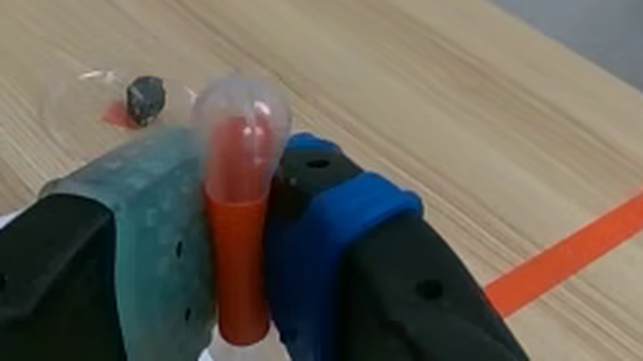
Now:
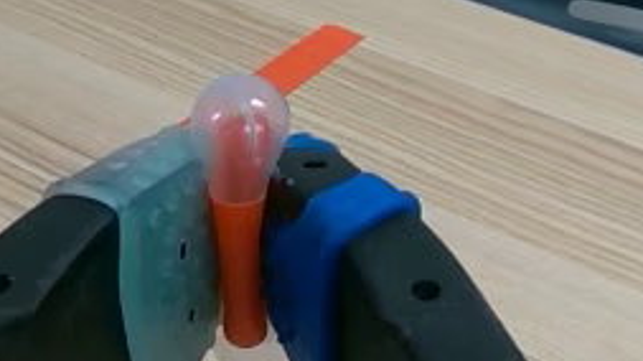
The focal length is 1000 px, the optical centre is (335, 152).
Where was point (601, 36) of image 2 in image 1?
out of view
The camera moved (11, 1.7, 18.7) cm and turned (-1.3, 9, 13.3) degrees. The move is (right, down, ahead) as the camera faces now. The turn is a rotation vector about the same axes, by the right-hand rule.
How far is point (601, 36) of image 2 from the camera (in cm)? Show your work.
In image 1: out of view, so can't triangulate
Depth ~ 103.4 cm
